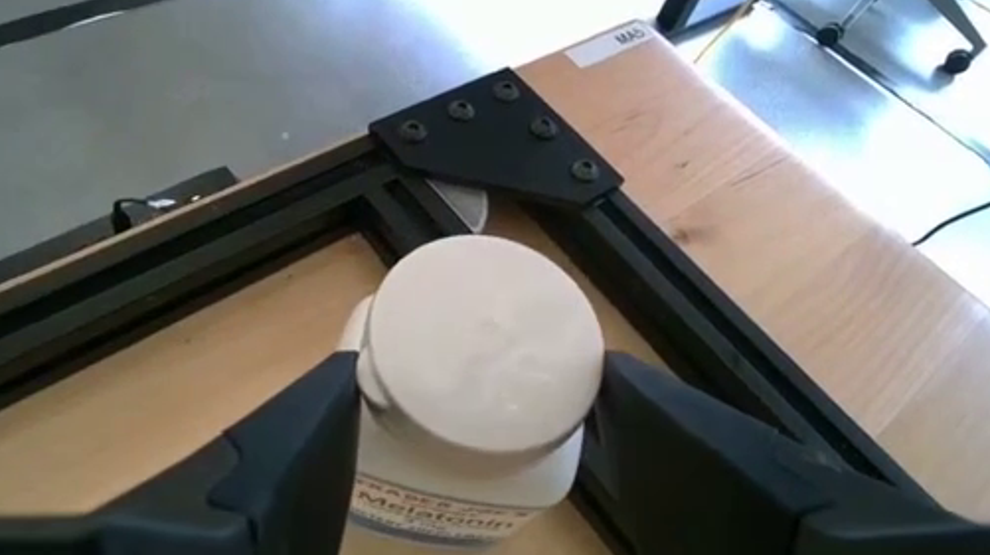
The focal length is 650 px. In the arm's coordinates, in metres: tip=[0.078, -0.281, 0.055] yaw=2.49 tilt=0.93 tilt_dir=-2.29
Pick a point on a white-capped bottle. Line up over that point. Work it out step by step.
White-capped bottle: at (475, 386)
Where the gripper would land: (495, 376)
Offset right in the image ≈ -0.004 m
Offset up in the image ≈ -0.004 m
Image right, in the arm's axes = (cos(yaw), sin(yaw)) = (cos(2.49), sin(2.49)) = (-0.795, 0.606)
Image up, in the arm's axes = (-sin(yaw), cos(yaw)) = (-0.606, -0.795)
Move = offset right * image right + offset up * image up = -0.004 * (-0.795, 0.606) + (-0.004) * (-0.606, -0.795) = (0.006, 0.001) m
New position = tip + move = (0.078, -0.281) + (0.006, 0.001) = (0.084, -0.280) m
Distance to move = sqrt(0.006^2 + 0.001^2) = 0.006 m
Lined up before moving (within 0.02 m)? 0.006 < 0.02, so yes
